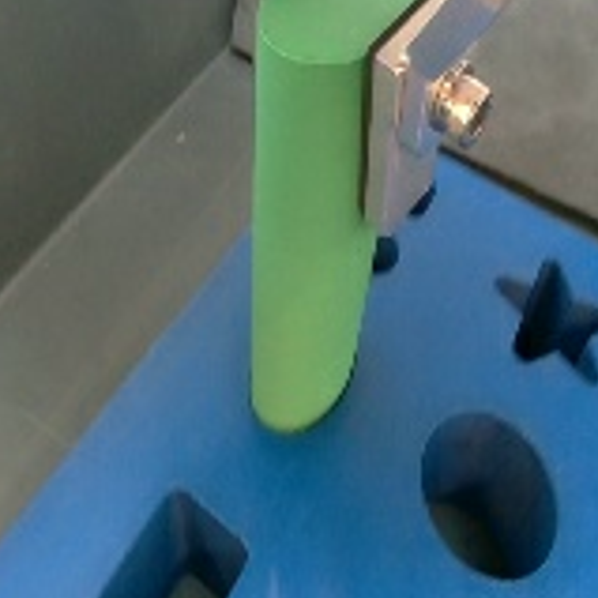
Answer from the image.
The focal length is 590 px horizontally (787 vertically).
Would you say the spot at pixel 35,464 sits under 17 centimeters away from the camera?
no
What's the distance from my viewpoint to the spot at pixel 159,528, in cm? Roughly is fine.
18 centimeters
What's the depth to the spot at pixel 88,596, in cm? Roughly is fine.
16 centimeters
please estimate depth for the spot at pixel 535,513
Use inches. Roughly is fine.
8 inches
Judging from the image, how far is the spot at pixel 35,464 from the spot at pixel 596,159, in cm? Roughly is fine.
29 centimeters
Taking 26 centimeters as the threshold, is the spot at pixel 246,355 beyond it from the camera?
no
